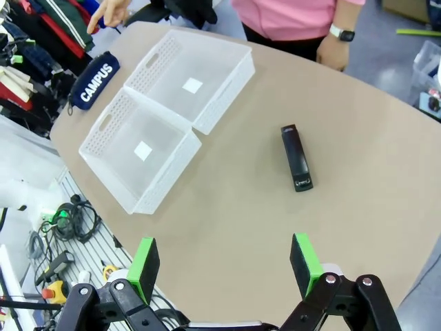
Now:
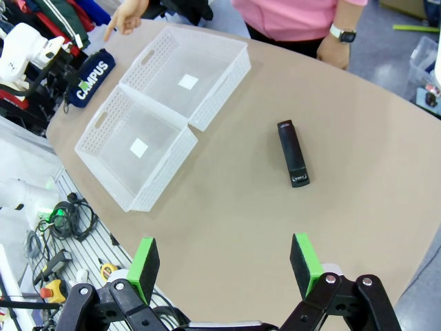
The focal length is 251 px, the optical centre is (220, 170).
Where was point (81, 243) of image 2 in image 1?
[84, 244]
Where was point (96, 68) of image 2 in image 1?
[100, 71]
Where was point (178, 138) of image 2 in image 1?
[182, 142]
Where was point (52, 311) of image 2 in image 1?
[54, 312]
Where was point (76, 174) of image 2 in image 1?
[80, 176]
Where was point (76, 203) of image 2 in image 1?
[80, 204]
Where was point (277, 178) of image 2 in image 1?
[280, 182]
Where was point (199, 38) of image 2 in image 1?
[203, 42]
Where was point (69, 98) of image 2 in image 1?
[73, 100]
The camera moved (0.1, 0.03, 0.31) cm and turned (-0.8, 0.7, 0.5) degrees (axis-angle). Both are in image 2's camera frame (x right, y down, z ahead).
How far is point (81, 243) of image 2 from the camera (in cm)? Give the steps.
Match in image 1: (84, 244)
Lens distortion: too large to triangulate
Depth ≈ 76.5 cm
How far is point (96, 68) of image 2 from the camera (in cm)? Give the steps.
Match in image 1: (100, 71)
Lens distortion: too large to triangulate
Depth ≈ 74.3 cm
